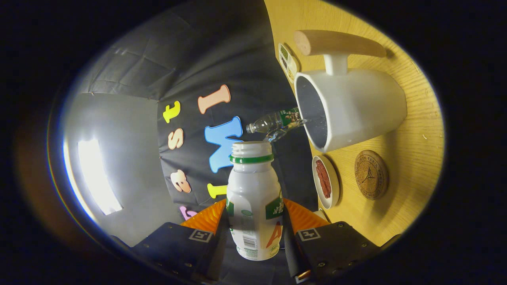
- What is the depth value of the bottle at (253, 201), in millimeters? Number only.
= 94
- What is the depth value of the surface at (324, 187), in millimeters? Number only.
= 302
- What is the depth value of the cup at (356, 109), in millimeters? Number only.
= 57
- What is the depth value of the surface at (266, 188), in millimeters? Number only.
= 99
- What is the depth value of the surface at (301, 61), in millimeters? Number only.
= 248
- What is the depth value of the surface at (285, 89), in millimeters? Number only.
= 687
